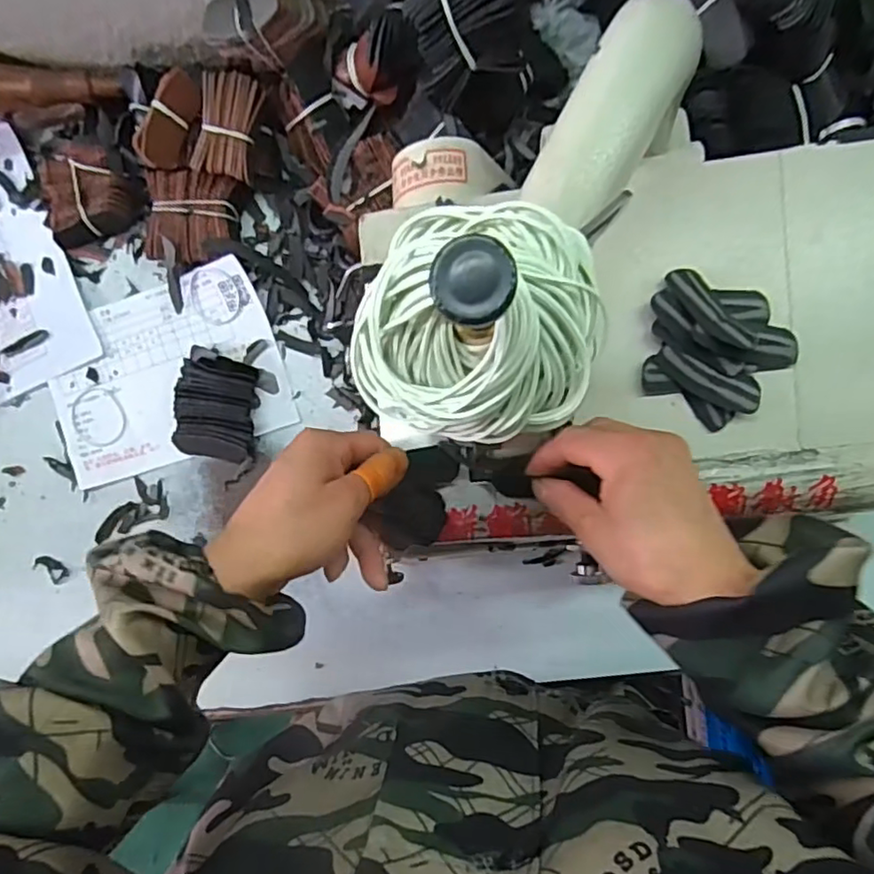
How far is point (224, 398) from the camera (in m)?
0.520
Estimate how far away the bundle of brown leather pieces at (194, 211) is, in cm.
51.4
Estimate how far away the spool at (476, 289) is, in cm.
18.6
